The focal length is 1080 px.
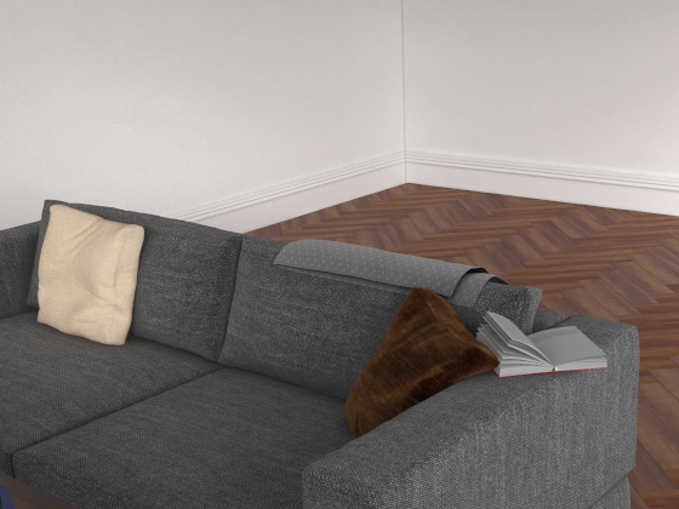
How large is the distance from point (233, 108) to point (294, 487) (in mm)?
4237

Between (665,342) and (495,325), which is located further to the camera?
(665,342)

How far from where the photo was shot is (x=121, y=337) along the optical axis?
3788mm

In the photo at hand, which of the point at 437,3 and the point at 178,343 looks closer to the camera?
the point at 178,343

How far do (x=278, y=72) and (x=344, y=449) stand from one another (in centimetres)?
485

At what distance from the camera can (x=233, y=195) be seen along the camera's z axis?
6738 mm

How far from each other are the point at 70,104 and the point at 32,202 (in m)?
0.57

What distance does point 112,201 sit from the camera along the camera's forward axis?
5995mm

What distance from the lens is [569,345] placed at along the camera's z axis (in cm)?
279

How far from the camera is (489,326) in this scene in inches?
113

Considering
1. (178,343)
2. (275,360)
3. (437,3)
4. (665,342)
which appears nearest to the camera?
(275,360)

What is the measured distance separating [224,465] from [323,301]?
0.68 metres

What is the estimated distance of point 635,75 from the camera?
6.81 metres

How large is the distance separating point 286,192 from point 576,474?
4465mm

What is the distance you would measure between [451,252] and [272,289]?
2.88m

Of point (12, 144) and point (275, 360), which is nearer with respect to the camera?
point (275, 360)

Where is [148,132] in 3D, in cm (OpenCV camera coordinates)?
(-110, -70, 613)

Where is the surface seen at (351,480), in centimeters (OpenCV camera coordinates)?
(2, 46, 220)

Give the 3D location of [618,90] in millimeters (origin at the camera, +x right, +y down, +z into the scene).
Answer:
(1773, -1044, 6899)

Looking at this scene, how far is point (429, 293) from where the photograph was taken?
9.89 ft

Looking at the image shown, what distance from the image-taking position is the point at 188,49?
6273 millimetres

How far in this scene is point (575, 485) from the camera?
2862 millimetres

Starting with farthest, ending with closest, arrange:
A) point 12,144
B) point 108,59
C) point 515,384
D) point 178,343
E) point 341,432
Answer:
point 108,59 → point 12,144 → point 178,343 → point 341,432 → point 515,384
